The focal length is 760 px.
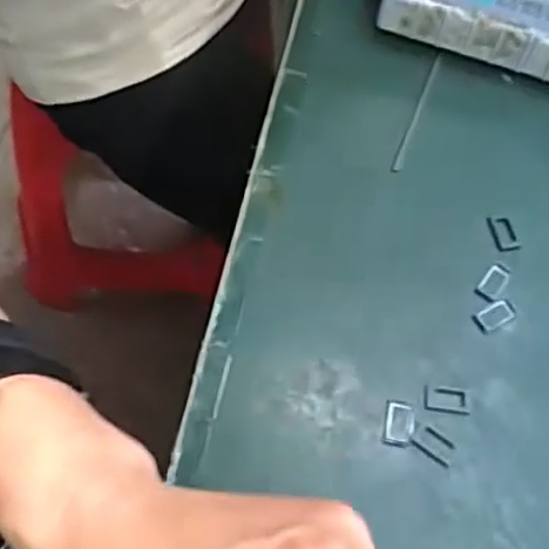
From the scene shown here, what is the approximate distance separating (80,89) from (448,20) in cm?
35.9

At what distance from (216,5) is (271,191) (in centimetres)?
30.6

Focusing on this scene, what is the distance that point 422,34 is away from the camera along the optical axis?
1.418 feet

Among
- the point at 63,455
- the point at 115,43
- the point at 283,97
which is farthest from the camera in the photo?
the point at 115,43

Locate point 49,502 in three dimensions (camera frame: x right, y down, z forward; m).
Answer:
(-0.067, 0.068, 0.228)

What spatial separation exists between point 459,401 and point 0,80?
3.912 feet

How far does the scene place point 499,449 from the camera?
1.110 ft

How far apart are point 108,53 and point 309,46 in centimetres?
24.7

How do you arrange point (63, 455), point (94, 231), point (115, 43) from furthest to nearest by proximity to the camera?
point (94, 231)
point (115, 43)
point (63, 455)

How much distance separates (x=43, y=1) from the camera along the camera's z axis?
62.2cm

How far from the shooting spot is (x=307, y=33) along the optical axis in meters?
0.450

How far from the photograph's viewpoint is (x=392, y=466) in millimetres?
333

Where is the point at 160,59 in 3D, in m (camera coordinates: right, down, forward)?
(-0.092, -0.173, 0.606)

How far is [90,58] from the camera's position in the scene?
63.6 cm

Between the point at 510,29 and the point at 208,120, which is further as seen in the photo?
the point at 208,120

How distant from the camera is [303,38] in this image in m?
0.449

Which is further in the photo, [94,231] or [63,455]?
[94,231]

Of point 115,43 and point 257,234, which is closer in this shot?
point 257,234

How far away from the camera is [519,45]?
16.41 inches

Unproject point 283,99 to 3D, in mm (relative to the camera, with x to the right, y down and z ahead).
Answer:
(5, -98, 420)

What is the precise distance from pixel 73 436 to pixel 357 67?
27.6 centimetres

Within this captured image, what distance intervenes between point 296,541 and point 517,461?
0.175 m

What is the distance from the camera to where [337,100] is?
1.364 ft
